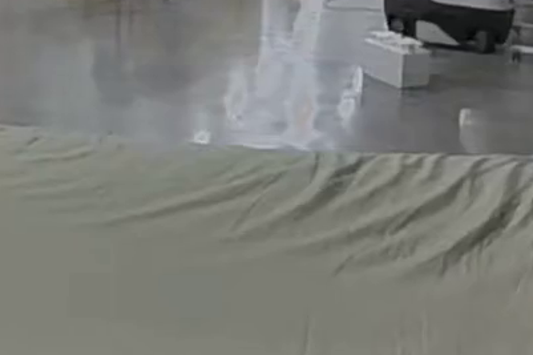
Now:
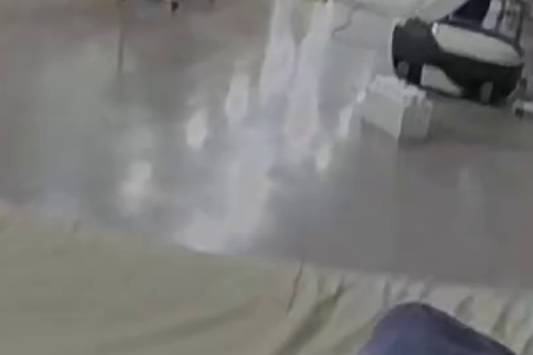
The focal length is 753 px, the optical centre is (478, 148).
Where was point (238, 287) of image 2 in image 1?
[259, 168]
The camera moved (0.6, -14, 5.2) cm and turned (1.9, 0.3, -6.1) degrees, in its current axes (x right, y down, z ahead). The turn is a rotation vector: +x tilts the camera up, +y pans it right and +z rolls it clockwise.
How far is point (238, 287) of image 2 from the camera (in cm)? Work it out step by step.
Match in image 1: (259, 168)
Lens distortion: too large to triangulate
Depth by eye ≈ 85.6 cm
